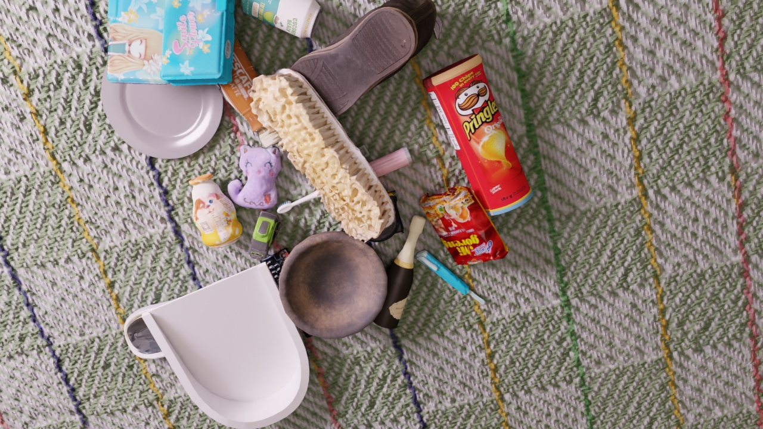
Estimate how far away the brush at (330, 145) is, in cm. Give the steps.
Edges: (259, 75), (380, 235)
True span parallel to the image plane ≈ 27.9 cm
Span in the image = √((380 - 259)² + (235 - 75)²) = 201 px
Focal length ≈ 550 px
Depth = focal length × true span / span in the image = 550 × 27.9 / 201 = 76.3 cm
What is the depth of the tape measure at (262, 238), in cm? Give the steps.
Edges: (273, 213), (257, 260)
True span parallel to the image plane ≈ 7.5 cm
Span in the image = √((273 - 257)² + (260 - 213)²) = 50 px
Depth = focal length × true span / span in the image = 550 × 7.5 / 50 = 82.5 cm
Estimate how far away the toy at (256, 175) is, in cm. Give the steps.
Edges: (254, 147), (254, 208)
True span parallel to the image plane ≈ 9.3 cm
Span in the image = 208 - 147 = 61 px
Depth = focal length × true span / span in the image = 550 × 9.3 / 61 = 83.9 cm
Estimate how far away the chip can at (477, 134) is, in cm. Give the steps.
Edges: (450, 65), (508, 211)
True span parallel to the image plane ≈ 22.4 cm
Span in the image = √((508 - 450)² + (211 - 65)²) = 157 px
Depth = focal length × true span / span in the image = 550 × 22.4 / 157 = 78.5 cm
